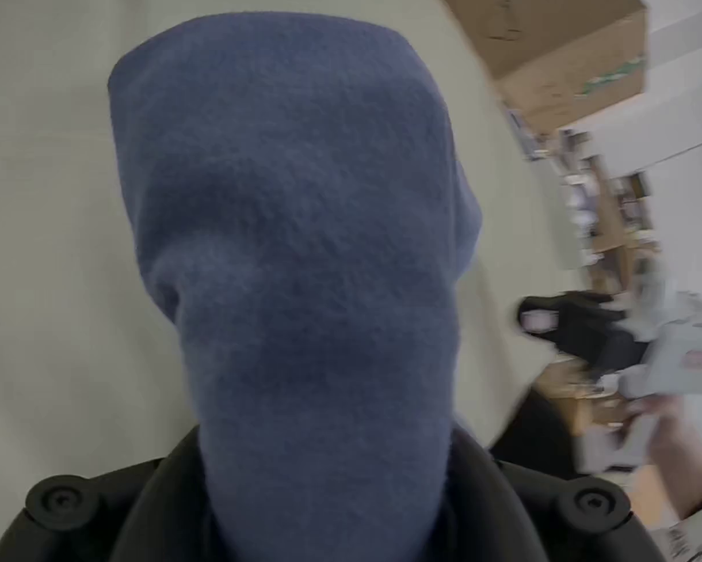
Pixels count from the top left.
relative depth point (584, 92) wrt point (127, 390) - 62.9 cm
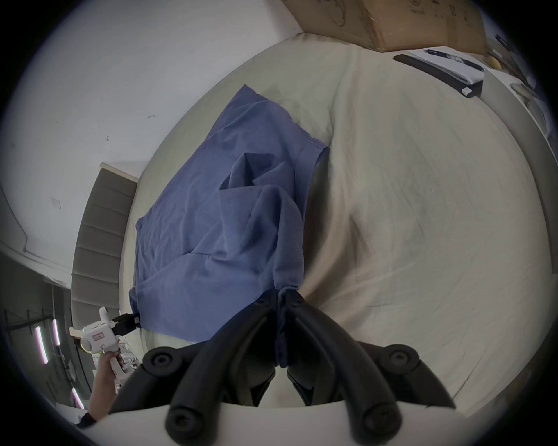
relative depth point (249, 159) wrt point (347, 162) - 3.3 cm
